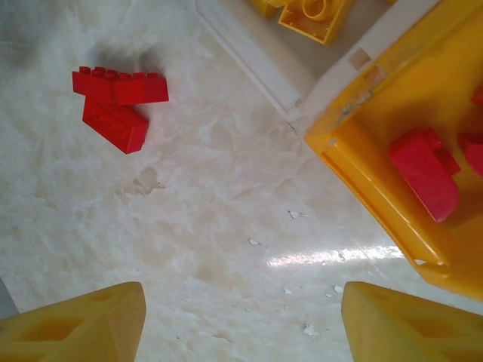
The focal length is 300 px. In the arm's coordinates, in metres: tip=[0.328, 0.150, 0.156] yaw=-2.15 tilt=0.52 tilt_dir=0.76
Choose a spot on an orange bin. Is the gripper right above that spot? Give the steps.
Orange bin: at (362, 162)
Going straight down, the gripper lands at: (340, 173)
Gap right in the picture ≈ 0.018 m
Gap up in the picture ≈ 0.020 m
Picture right, in the arm's axes = (cos(yaw), sin(yaw)) = (cos(-2.15), sin(-2.15)) = (-0.547, -0.837)
Picture up, in the arm's axes = (-sin(yaw), cos(yaw)) = (0.837, -0.547)
Move = gap right × picture right + gap up × picture up = 0.018 × (-0.547, -0.837) + 0.020 × (0.837, -0.547) = (0.007, -0.026) m
Goal = tip + move = (0.328, 0.150) + (0.007, -0.026) = (0.335, 0.124) m
Distance to move = √(0.007² + (-0.026)²) = 0.027 m
Lined up (within 0.02 m)? 0.027 ≥ 0.02, so no
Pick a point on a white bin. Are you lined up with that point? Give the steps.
White bin: at (256, 56)
Going straight down, the gripper lands at: (340, 173)
Gap right in the picture ≈ -0.048 m
Gap up in the picture ≈ 0.076 m
Picture right, in the arm's axes = (cos(yaw), sin(yaw)) = (cos(-2.15), sin(-2.15)) = (-0.547, -0.837)
Picture up, in the arm's axes = (-sin(yaw), cos(yaw)) = (0.837, -0.547)
Move = gap right × picture right + gap up × picture up = -0.048 × (-0.547, -0.837) + 0.076 × (0.837, -0.547) = (0.090, -0.001) m
Goal = tip + move = (0.328, 0.150) + (0.090, -0.001) = (0.418, 0.149) m
Distance to move = √(0.090² + (-0.001)²) = 0.090 m
Lined up (within 0.02 m)? 0.090 ≥ 0.02, so no
